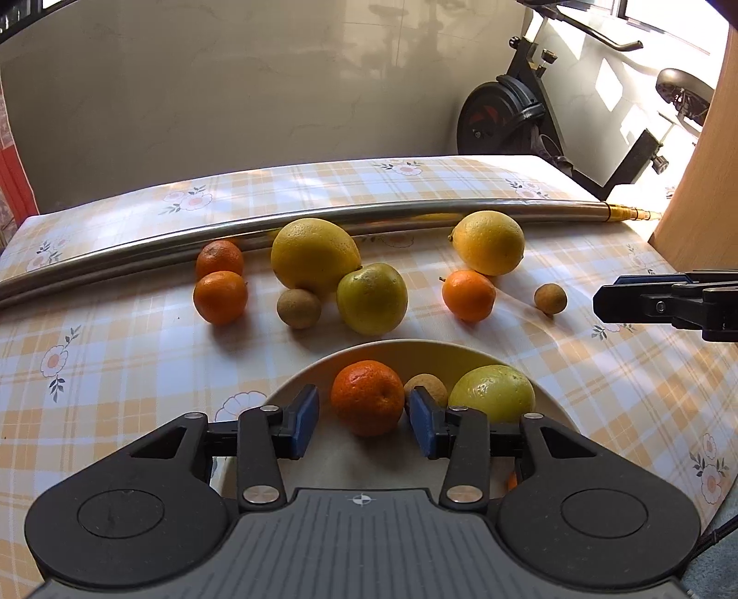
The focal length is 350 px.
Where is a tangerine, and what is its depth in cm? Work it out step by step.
Pixel: (467, 292)
Opposite edges: (449, 275), (489, 315)
Span in pixels = √((489 − 449)² + (315 − 275)²) = 57 px
True span ≈ 4.1 cm
Distance = focal length × true span ÷ span in pixels = 350 × 4.1 ÷ 57 = 25.2 cm
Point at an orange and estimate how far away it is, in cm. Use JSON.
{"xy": [367, 394], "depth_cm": 15.2}
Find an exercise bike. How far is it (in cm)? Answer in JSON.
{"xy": [506, 115], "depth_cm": 101.9}
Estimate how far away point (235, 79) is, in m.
1.011
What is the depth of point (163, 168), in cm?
115.4
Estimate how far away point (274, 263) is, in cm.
23.3
